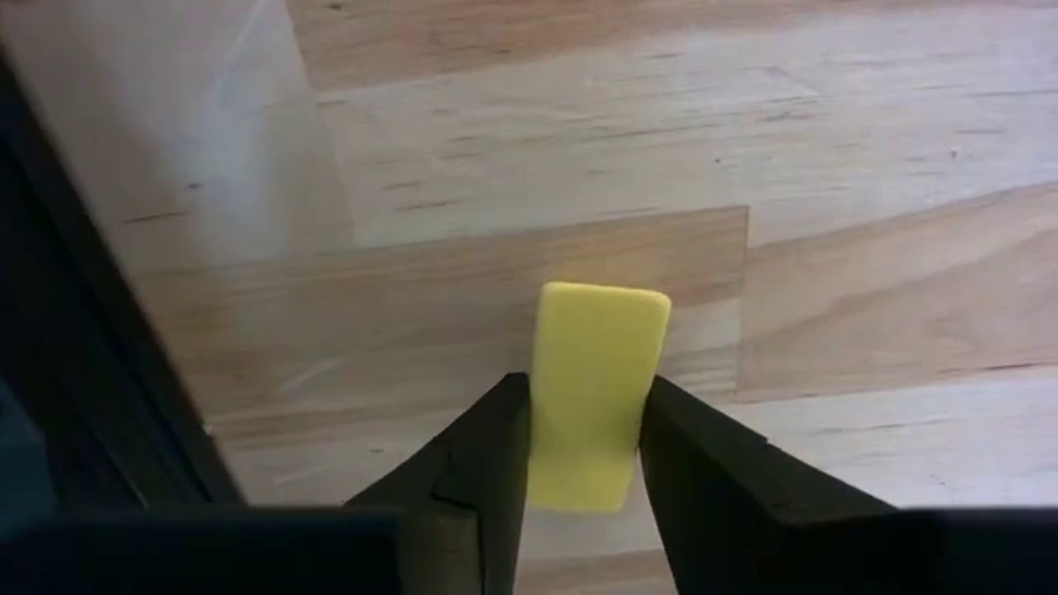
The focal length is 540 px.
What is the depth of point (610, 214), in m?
0.092
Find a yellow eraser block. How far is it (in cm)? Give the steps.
Pixel: (600, 323)
Edge pixels: (530, 392), (644, 404)
Size in the image = √((644 - 530)² + (404 - 392)²) = 115 px
Physical size ≈ 2.0 cm
Distance = focal length · physical size / size in the image = 540 · 2.0 / 115 = 9.4 cm
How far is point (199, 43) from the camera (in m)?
0.076
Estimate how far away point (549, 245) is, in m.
0.095
